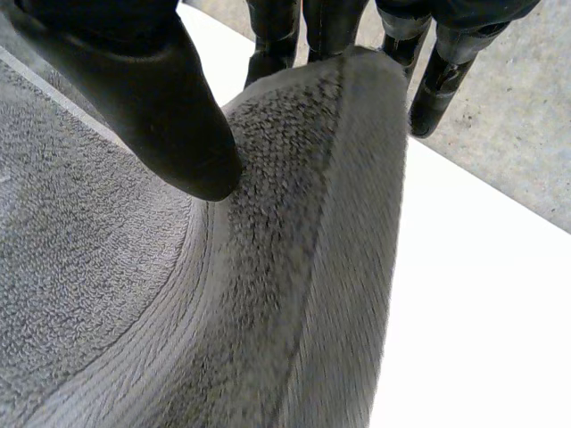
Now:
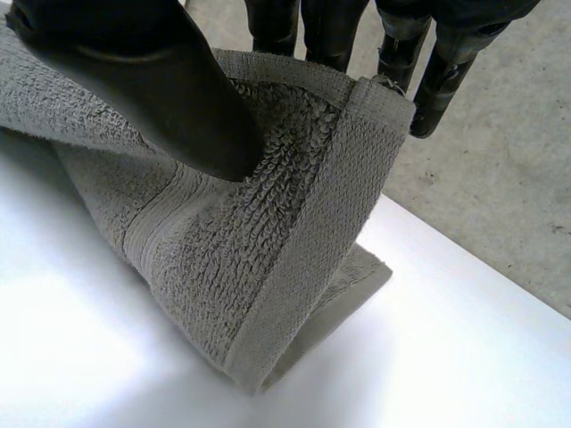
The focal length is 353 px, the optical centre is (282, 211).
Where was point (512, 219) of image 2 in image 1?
[559, 161]
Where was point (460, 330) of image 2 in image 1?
[502, 277]
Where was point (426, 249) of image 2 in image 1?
[464, 196]
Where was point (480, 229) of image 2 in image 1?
[522, 173]
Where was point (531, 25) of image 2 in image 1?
out of view
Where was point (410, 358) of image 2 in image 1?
[452, 306]
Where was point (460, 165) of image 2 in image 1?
[502, 104]
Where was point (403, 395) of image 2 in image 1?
[447, 342]
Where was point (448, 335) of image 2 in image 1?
[489, 283]
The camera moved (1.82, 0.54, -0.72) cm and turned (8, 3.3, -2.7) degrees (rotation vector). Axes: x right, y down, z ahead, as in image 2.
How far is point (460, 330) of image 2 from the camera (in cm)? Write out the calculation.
In image 1: (502, 277)
Lens distortion: small
With the camera's turn undone = (502, 277) rotated by (-8, -3.3, 2.7) degrees = (478, 337)
Parallax in x = 478 − 460 = 18 px
Pixels from centre = 478 − 282 = 196 px
Depth = (focal length × move right − pixels from centre × move ahead) ÷ parallax = (353 × 1.82 − 196 × (-0.72)) ÷ 18 = (642.46 − (-141.12)) ÷ 18 = 783.58 ÷ 18 = 43.5 cm
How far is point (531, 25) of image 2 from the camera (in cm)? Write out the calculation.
In image 1: out of view, so can't triangulate
Depth by eye ≈ 52.3 cm
